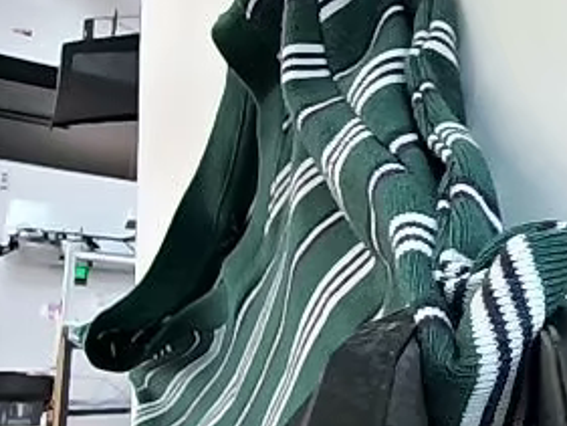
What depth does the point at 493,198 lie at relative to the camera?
119mm

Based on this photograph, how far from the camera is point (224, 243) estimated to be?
1.067 ft

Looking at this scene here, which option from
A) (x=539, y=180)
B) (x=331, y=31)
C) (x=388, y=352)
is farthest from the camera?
(x=331, y=31)

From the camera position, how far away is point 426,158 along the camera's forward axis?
0.14 m

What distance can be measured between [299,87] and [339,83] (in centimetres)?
1.3

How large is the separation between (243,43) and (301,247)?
0.348ft

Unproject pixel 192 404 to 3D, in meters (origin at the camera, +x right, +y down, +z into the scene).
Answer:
(-0.042, 0.090, 0.300)

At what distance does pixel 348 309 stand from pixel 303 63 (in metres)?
0.08

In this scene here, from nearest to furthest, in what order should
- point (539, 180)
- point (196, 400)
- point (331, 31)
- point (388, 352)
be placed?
point (388, 352)
point (539, 180)
point (331, 31)
point (196, 400)

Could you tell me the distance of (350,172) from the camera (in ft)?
0.49

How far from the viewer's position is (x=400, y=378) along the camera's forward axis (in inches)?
2.77

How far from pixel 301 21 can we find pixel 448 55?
0.06 metres

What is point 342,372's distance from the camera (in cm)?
7.1

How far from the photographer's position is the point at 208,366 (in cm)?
29.9

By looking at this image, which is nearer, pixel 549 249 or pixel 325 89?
pixel 549 249

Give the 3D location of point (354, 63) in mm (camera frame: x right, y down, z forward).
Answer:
(22, -45, 191)

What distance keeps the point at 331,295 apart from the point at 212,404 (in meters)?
0.12

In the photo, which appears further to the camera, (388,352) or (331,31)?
(331,31)

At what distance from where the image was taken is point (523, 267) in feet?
0.26

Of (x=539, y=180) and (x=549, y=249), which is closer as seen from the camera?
(x=549, y=249)

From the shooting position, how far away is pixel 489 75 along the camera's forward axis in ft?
0.49

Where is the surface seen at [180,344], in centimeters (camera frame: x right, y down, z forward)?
(-5.1, 6.8, 33.3)

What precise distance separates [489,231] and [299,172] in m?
0.12
